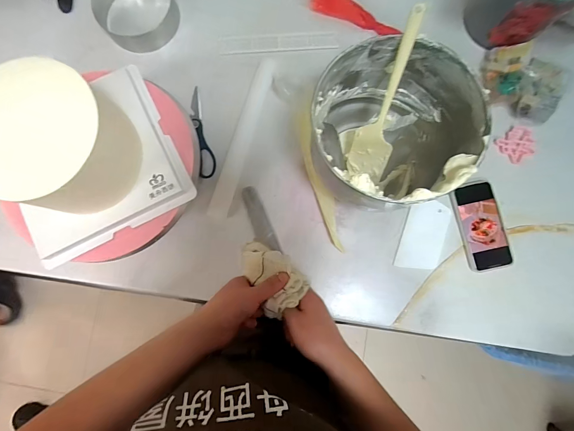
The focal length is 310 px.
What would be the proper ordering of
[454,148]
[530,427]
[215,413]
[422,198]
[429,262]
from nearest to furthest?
[215,413]
[422,198]
[454,148]
[429,262]
[530,427]

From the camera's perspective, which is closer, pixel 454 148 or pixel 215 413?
pixel 215 413

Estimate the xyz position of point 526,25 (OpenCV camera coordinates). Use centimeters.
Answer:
(40.4, -32.1, 52.0)

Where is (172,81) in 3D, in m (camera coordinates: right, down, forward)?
(-0.230, -0.269, 0.619)

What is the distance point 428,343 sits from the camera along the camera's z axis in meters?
1.48

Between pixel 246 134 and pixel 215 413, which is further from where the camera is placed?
pixel 246 134

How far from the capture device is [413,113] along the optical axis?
52.6cm

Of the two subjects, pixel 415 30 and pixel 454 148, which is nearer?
pixel 415 30

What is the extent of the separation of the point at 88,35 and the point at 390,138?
638 mm

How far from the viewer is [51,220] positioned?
0.47 m

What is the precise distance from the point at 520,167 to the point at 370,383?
572mm

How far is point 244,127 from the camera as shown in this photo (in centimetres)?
59.1

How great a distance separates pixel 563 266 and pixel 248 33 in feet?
2.52

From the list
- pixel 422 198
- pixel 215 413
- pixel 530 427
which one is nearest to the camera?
pixel 215 413

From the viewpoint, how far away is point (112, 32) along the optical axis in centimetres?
62.9

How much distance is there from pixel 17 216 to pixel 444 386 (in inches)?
66.39

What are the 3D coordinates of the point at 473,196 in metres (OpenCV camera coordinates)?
(0.340, -0.035, 0.561)

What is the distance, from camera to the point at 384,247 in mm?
587

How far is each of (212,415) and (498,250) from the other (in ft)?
1.76

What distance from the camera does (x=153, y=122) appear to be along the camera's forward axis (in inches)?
18.53

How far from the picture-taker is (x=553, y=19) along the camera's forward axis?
50.6 centimetres

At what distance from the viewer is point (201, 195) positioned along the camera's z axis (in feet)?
1.96

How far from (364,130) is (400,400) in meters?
1.51
